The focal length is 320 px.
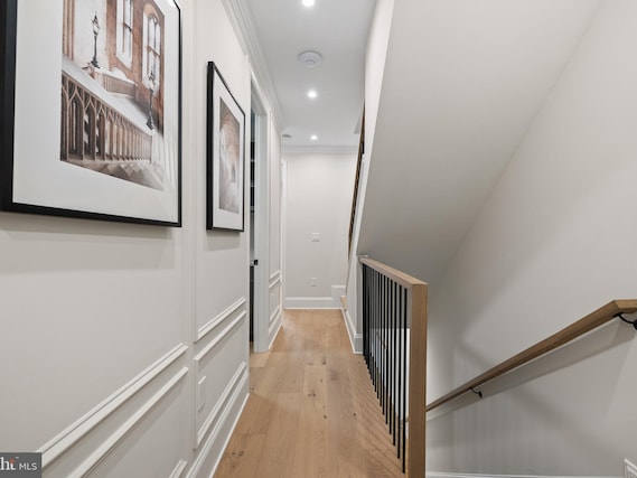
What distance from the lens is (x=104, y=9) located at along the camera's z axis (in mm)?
788

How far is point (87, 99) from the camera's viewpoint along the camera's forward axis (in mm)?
729

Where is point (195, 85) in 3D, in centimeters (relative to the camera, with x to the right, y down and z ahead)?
(-52, -65, 137)

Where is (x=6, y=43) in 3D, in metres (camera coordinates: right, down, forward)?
(-0.52, -0.32, 0.54)

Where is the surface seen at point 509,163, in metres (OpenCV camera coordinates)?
(1.35, -0.53, 2.26)

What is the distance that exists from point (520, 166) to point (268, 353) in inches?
101

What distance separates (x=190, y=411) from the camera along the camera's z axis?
4.24 feet

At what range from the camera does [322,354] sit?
303cm

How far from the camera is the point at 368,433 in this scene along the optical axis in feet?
5.90

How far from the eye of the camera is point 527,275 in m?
2.04

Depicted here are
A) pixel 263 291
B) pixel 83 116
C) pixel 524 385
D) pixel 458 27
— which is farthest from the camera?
pixel 263 291

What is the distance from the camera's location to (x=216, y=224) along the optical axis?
1.55 metres

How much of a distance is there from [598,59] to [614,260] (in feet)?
3.19

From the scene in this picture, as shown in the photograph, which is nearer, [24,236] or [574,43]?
[24,236]

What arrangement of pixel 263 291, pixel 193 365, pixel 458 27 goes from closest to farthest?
pixel 193 365 < pixel 458 27 < pixel 263 291

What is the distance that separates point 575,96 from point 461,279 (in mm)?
1723

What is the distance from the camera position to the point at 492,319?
2450mm

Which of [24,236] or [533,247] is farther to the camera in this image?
[533,247]

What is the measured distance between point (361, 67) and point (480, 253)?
1859 millimetres

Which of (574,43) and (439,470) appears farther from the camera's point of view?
(439,470)

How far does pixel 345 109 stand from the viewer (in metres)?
3.58

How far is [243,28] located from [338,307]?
3865 mm

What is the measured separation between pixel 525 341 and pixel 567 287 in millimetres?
508
